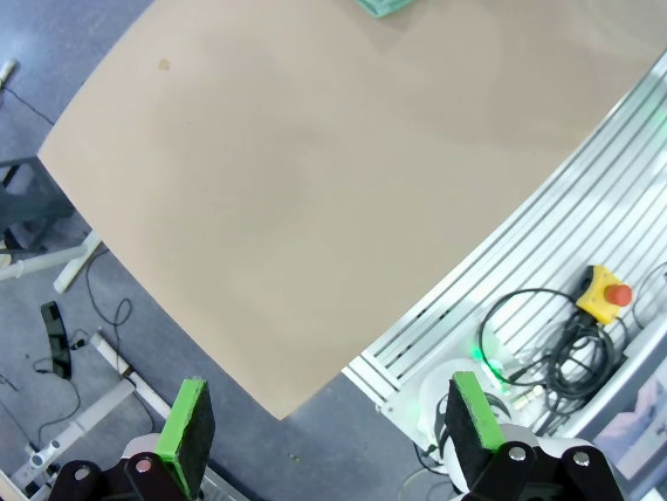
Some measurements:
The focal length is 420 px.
Input: which is nearer, the spot at pixel (34, 352) or the spot at pixel (543, 16)
Output: the spot at pixel (543, 16)
Input: distance camera the spot at pixel (328, 416)
In cm, please.
Output: 156.4 centimeters
Input: Compute the depth of the spot at pixel (234, 137) in camera coordinates. In cm, please.
Output: 55.5 centimeters
Input: Can you tell if the spot at pixel (459, 324) is closer to the camera than the spot at pixel (133, 124)?
Output: no
Input: please estimate depth for the spot at pixel (159, 62)
In cm, please.
Output: 54.8 centimeters
